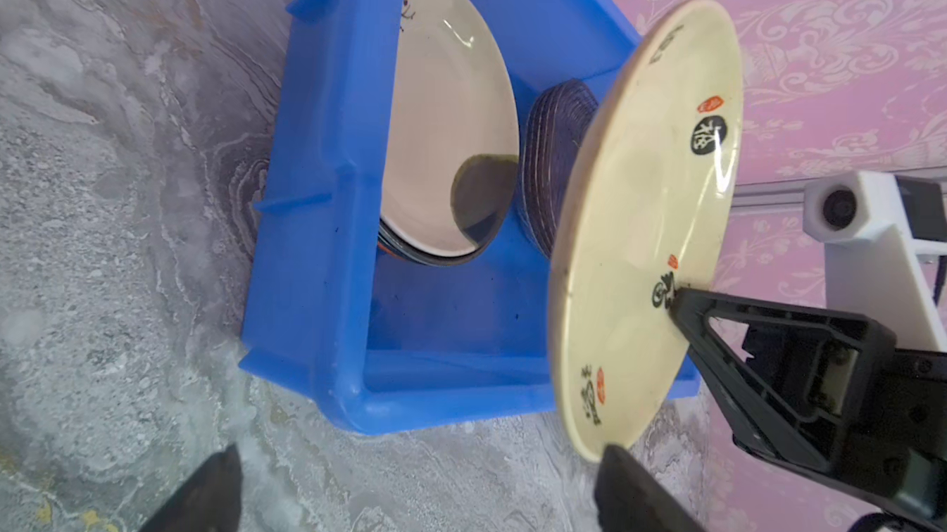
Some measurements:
**Compute the displacement from the fingertips to the cream plate at pixel (652, 179) in the end-effector frame. Answer in a sentence.**
From the current fingertip position, the cream plate at pixel (652, 179) is reached by moving 0.095 m right, 0.011 m up and 0.110 m forward.

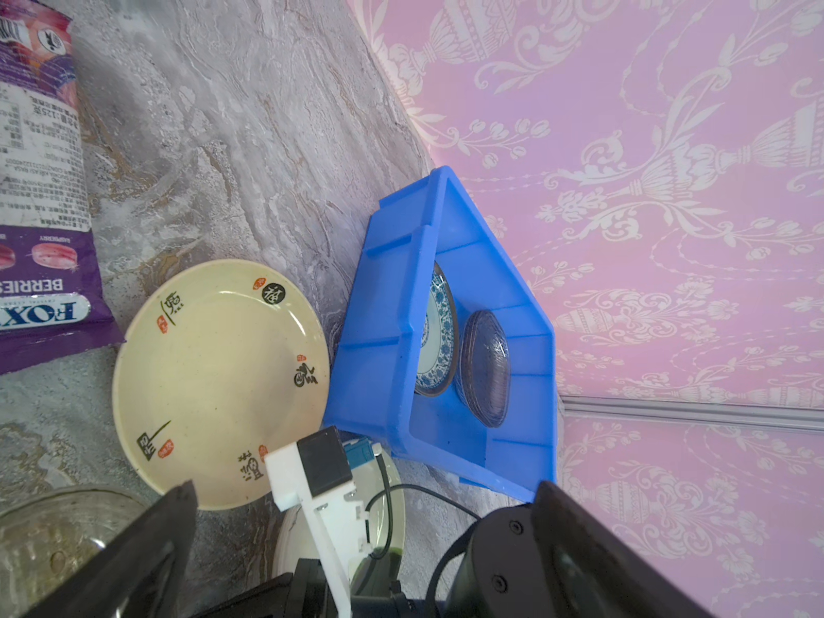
**Compute the displacement from the fingertips to the blue plastic bin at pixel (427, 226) in the end-effector frame. Answer in a sentence.**
From the current fingertip position, the blue plastic bin is reached by moving 0.056 m right, 0.012 m up and 0.222 m forward.

